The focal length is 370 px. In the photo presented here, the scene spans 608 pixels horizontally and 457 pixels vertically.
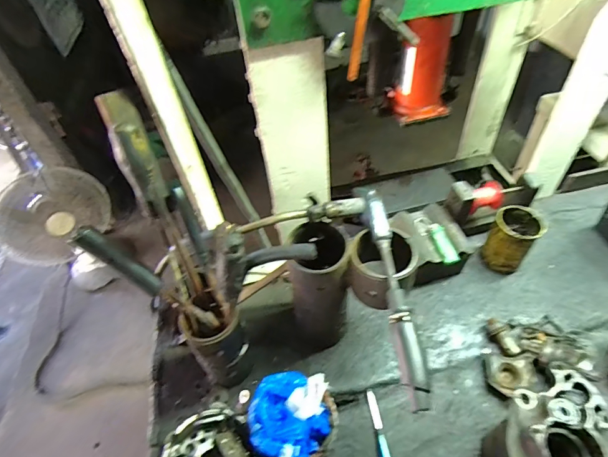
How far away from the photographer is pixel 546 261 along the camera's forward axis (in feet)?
2.387

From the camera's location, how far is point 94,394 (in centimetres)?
151.0

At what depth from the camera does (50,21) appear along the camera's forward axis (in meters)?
1.648

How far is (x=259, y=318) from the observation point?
2.215 feet

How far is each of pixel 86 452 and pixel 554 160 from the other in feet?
5.762

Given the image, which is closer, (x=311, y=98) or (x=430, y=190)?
(x=311, y=98)

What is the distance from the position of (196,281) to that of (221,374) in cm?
15.6

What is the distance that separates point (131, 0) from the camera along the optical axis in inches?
13.14

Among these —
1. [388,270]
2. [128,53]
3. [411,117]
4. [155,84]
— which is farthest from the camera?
[411,117]

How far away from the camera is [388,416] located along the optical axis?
0.585 meters

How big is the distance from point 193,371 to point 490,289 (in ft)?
1.825

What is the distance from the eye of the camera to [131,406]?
1.437m

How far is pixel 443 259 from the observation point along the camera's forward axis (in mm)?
654

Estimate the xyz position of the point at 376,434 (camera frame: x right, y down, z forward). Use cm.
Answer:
(10.9, 30.5, 56.9)

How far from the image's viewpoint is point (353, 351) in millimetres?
651

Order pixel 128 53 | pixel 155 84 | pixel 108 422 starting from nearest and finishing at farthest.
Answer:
pixel 128 53, pixel 155 84, pixel 108 422

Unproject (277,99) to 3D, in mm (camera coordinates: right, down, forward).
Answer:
(-47, -229, 637)

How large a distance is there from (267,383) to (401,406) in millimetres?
216

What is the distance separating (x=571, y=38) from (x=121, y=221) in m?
2.059

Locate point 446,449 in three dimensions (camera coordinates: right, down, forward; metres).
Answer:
(0.205, 0.317, 0.552)

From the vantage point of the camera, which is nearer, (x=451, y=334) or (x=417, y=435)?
(x=417, y=435)

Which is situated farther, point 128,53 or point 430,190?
point 430,190

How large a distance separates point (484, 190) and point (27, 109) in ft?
6.108
